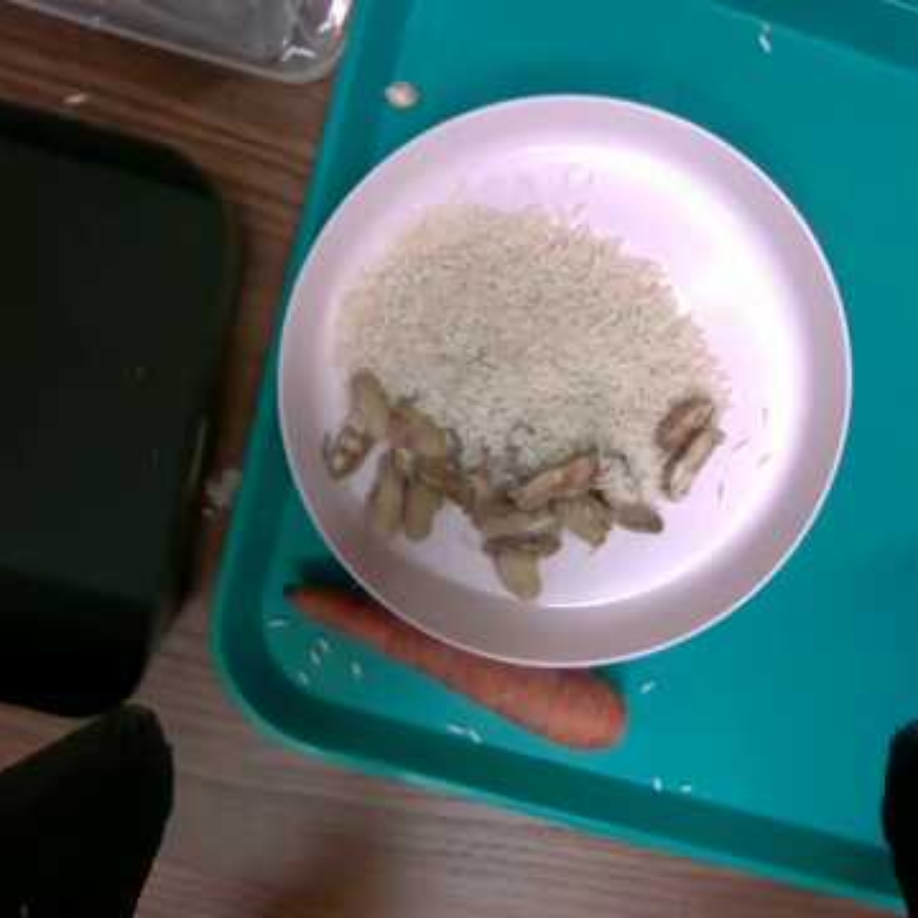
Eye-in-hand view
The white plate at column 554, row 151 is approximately 0.190 metres in width.
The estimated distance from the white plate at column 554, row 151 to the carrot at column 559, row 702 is 0.186 metres.
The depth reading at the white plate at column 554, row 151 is 0.267 metres.
